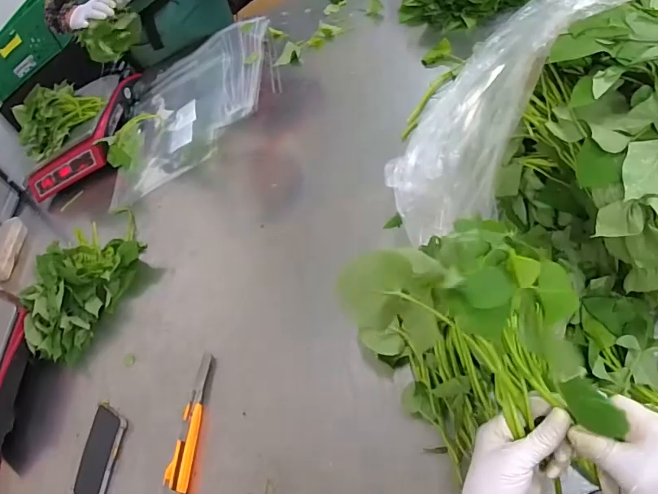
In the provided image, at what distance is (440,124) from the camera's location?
0.61 m

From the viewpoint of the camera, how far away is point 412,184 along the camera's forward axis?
0.61 m

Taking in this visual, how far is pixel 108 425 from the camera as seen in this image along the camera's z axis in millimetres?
722

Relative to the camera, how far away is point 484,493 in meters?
0.31

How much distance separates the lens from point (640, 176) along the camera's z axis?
384mm

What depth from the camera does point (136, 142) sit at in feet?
4.03

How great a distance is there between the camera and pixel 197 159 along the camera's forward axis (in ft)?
3.34

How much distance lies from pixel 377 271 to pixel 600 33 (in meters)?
0.34

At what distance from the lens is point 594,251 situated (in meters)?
0.51

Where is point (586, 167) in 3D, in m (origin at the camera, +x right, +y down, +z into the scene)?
(0.245, -0.082, 0.435)

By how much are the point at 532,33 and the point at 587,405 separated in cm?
41.0

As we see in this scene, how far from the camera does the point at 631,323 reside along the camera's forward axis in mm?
441

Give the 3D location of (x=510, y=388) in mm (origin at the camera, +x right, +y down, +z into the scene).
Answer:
(125, 101, 326)

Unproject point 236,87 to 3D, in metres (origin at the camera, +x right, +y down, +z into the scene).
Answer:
(-0.235, -0.355, 1.103)
